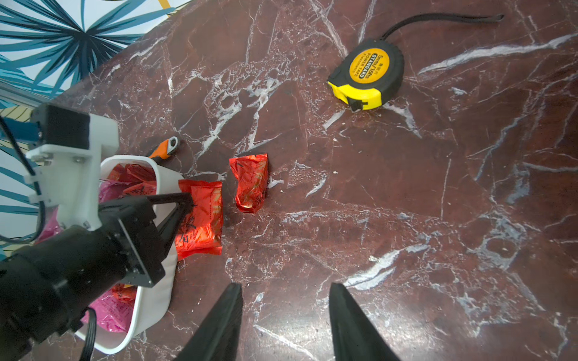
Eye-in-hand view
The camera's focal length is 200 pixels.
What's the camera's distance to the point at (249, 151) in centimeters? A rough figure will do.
31 cm
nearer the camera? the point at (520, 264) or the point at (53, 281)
the point at (53, 281)
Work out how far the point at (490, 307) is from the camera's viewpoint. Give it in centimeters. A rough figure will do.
18 cm
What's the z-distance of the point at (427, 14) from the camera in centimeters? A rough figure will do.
23 cm
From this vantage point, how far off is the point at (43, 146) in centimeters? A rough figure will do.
14 cm
